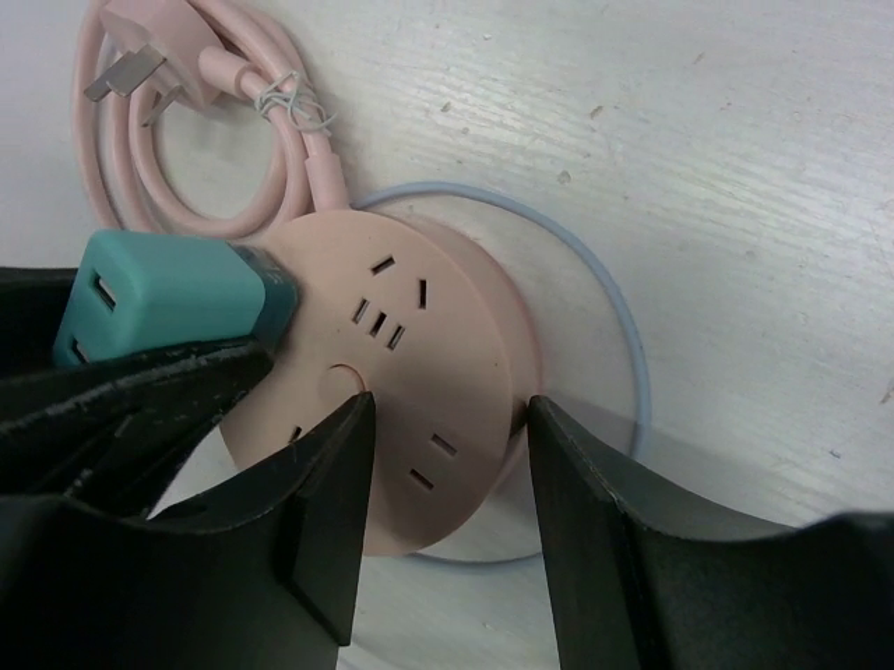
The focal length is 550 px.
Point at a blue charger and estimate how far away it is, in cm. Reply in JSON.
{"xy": [147, 292], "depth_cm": 11.3}
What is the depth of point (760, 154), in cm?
13.4
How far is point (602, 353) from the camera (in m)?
0.155
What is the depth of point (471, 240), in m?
0.163
